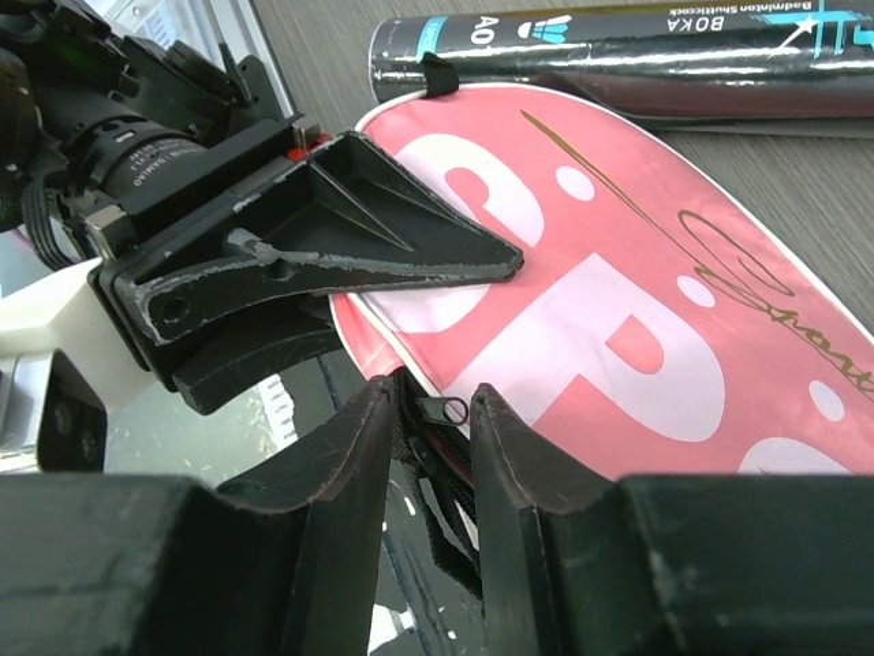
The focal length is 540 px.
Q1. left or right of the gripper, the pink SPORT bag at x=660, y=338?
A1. From what I can see, right.

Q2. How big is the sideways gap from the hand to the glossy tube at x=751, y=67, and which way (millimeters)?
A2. Looks like 155 mm right.

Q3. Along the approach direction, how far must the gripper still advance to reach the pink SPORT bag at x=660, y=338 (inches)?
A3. The pink SPORT bag at x=660, y=338: 1.5 in.

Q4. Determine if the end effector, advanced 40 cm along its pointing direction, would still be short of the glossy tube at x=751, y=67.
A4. No.

